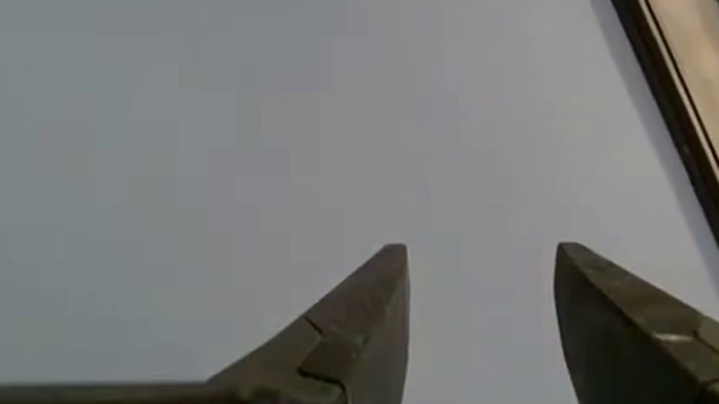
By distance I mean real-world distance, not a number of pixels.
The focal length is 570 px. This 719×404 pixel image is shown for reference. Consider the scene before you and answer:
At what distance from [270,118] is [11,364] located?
11.8 centimetres

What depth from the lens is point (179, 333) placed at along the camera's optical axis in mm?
199

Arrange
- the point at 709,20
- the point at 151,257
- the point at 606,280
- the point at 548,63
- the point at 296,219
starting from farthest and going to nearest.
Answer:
the point at 709,20, the point at 548,63, the point at 296,219, the point at 151,257, the point at 606,280

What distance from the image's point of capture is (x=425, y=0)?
29.4cm

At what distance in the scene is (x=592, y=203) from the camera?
31.1 cm

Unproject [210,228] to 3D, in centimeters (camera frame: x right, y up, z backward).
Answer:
(-5.3, -0.9, -21.3)

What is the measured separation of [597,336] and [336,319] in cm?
4.0

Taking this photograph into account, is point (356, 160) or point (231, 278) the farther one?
point (356, 160)

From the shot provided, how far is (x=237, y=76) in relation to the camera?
0.234 meters

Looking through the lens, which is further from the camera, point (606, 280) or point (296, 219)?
point (296, 219)

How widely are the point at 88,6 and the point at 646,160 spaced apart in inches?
12.41

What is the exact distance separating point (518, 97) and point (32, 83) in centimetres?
22.4

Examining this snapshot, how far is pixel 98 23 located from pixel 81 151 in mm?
50

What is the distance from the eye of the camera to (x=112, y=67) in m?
0.213

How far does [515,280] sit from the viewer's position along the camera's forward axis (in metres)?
0.270

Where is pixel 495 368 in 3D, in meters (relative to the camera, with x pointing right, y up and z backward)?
(0.061, -0.074, -0.251)

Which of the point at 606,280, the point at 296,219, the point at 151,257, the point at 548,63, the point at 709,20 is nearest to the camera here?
the point at 606,280

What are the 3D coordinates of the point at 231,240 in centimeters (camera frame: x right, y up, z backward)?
(-4.6, -1.4, -21.5)

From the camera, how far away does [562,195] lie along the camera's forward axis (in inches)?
11.88

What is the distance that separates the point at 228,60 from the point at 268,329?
0.107 meters

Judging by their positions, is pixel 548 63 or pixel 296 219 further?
pixel 548 63

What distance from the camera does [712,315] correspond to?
1.098 feet

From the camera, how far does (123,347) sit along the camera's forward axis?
0.191 metres
